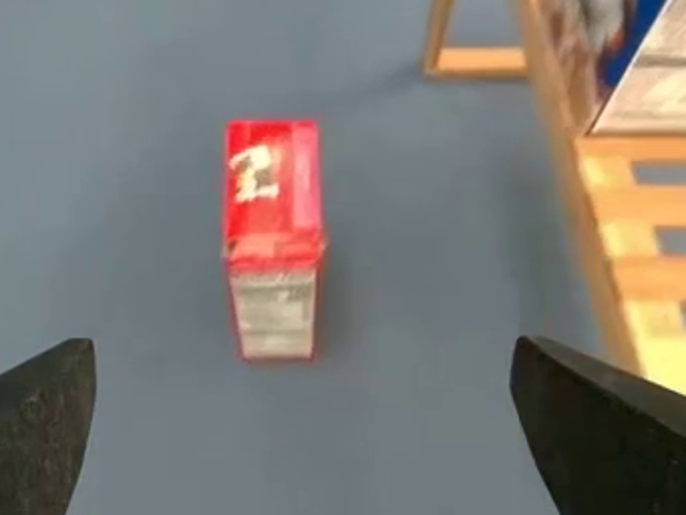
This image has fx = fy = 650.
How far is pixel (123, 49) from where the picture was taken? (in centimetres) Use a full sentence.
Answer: Along the camera's viewing axis, pixel (123, 49) is 48 centimetres out.
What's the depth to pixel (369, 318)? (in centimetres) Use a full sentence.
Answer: The distance between the lens and pixel (369, 318) is 38 centimetres.
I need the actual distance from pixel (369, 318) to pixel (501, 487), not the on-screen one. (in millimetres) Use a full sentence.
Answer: Pixel (369, 318) and pixel (501, 487) are 112 millimetres apart.
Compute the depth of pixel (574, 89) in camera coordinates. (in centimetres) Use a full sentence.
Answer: The distance between the lens and pixel (574, 89) is 24 centimetres.
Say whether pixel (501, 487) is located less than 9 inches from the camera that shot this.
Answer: No
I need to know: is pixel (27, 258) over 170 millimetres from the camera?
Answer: Yes
